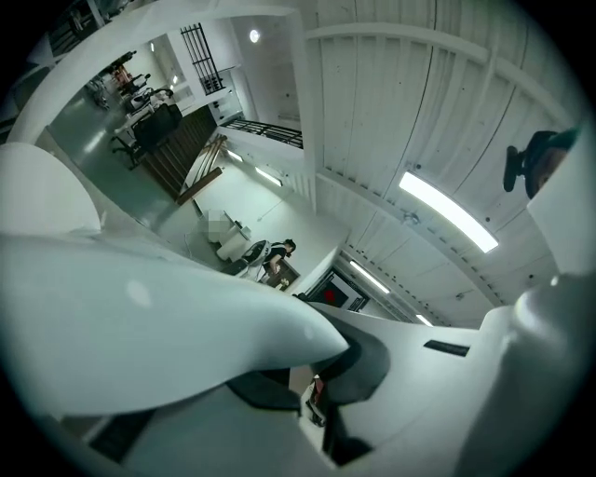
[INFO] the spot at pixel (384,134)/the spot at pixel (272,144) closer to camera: The spot at pixel (384,134).
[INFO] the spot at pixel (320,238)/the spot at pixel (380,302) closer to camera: The spot at pixel (320,238).
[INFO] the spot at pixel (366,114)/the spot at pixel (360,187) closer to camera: The spot at pixel (366,114).
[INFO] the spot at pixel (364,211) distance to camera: 2.4 metres.
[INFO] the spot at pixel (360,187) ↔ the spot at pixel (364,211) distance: 0.5 metres.
